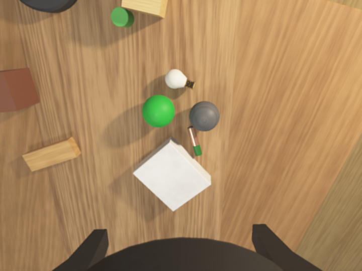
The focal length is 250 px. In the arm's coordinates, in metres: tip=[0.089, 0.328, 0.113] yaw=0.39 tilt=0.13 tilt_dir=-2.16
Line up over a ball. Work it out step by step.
Ball: pixel (204, 116)
Spot straight below the gripper: (193, 122)
Offset right in the picture ~ 0.014 m
Offset up in the picture ~ 0.010 m
Picture right, in the arm's axes = (cos(yaw), sin(yaw)) = (cos(0.39), sin(0.39)) = (0.925, 0.380)
Picture up, in the arm's axes = (-sin(yaw), cos(yaw)) = (-0.380, 0.925)
Move = offset right * picture right + offset up * picture up = 0.014 * (0.925, 0.380) + 0.010 * (-0.380, 0.925) = (0.009, 0.015) m
Goal = tip + move = (0.089, 0.328) + (0.009, 0.015) = (0.098, 0.343) m
Length of the move = sqrt(0.009**2 + 0.015**2) = 0.017 m
Lined up before the move (within 0.02 m)? 0.017 < 0.02, so yes
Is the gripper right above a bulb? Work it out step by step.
Bulb: pixel (178, 79)
Spot straight below the gripper: (193, 122)
Offset right in the picture ~ -0.019 m
Offset up in the picture ~ 0.051 m
Picture right, in the arm's axes = (cos(yaw), sin(yaw)) = (cos(0.39), sin(0.39)) = (0.925, 0.380)
Picture up, in the arm's axes = (-sin(yaw), cos(yaw)) = (-0.380, 0.925)
Move = offset right * picture right + offset up * picture up = -0.019 * (0.925, 0.380) + 0.051 * (-0.380, 0.925) = (-0.037, 0.040) m
Goal = tip + move = (0.089, 0.328) + (-0.037, 0.040) = (0.052, 0.368) m
Length of the move = sqrt((-0.037)**2 + 0.040**2) = 0.054 m
Lined up (within 0.02 m)? 0.054 >= 0.02, so no
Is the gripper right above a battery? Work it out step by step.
Battery: pixel (194, 141)
Spot straight below the gripper: (193, 122)
Offset right in the picture ~ 0.000 m
Offset up in the picture ~ -0.036 m
Picture right, in the arm's axes = (cos(yaw), sin(yaw)) = (cos(0.39), sin(0.39)) = (0.925, 0.380)
Picture up, in the arm's axes = (-sin(yaw), cos(yaw)) = (-0.380, 0.925)
Move = offset right * picture right + offset up * picture up = 0.000 * (0.925, 0.380) + (-0.036) * (-0.380, 0.925) = (0.014, -0.033) m
Goal = tip + move = (0.089, 0.328) + (0.014, -0.033) = (0.103, 0.295) m
Length of the move = sqrt(0.014**2 + (-0.033)**2) = 0.036 m
Lined up (within 0.02 m)? 0.036 >= 0.02, so no
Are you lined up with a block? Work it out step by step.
Block: pixel (52, 154)
Spot straight below the gripper: (193, 122)
Offset right in the picture ~ -0.213 m
Offset up in the picture ~ -0.057 m
Picture right, in the arm's axes = (cos(yaw), sin(yaw)) = (cos(0.39), sin(0.39)) = (0.925, 0.380)
Picture up, in the arm's axes = (-sin(yaw), cos(yaw)) = (-0.380, 0.925)
Move = offset right * picture right + offset up * picture up = -0.213 * (0.925, 0.380) + (-0.057) * (-0.380, 0.925) = (-0.175, -0.134) m
Goal = tip + move = (0.089, 0.328) + (-0.175, -0.134) = (-0.086, 0.194) m
Length of the move = sqrt((-0.175)**2 + (-0.134)**2) = 0.220 m
Lined up (within 0.02 m)? 0.220 >= 0.02, so no
